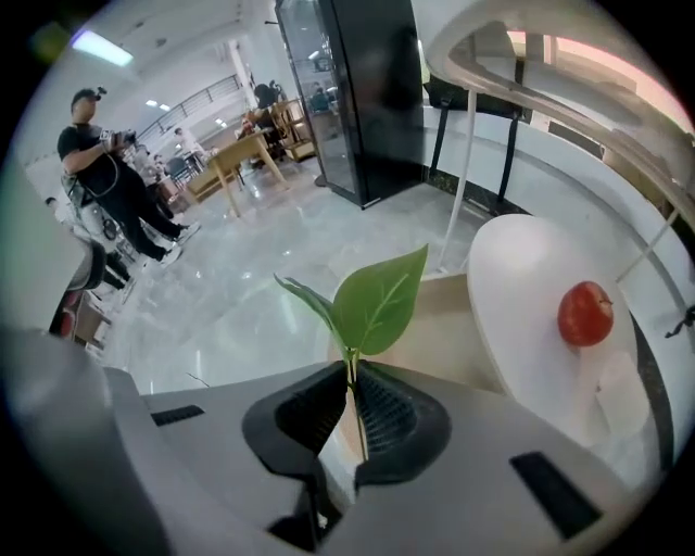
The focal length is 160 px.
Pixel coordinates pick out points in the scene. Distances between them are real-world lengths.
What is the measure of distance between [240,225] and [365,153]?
88.4cm

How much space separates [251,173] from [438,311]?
116.86 inches

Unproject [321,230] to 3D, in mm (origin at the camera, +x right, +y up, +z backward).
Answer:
(-122, 221, -680)

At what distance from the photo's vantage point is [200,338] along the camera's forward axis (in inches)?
19.41

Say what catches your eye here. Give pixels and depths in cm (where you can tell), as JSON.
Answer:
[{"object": "beige drawer", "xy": [446, 320], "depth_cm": 27.2}, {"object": "green leaf sprig", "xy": [380, 305]}, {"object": "red fruit", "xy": [585, 314]}]

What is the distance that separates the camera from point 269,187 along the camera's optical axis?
1.259 meters

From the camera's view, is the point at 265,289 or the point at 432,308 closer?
the point at 432,308

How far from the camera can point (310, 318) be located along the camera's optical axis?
0.452 meters

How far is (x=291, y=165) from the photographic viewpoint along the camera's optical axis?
62.69 inches

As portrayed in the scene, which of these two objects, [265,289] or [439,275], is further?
[265,289]

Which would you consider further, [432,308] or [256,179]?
[256,179]

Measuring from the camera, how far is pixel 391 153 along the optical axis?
0.582 metres

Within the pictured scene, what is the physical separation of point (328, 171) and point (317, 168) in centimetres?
66.5

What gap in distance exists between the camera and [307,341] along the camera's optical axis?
16.35 inches

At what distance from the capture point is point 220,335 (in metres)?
0.483

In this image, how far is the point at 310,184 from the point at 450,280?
45.99 inches

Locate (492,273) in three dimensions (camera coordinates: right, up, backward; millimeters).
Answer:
(209, 14, -198)

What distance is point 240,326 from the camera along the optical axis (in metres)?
0.488
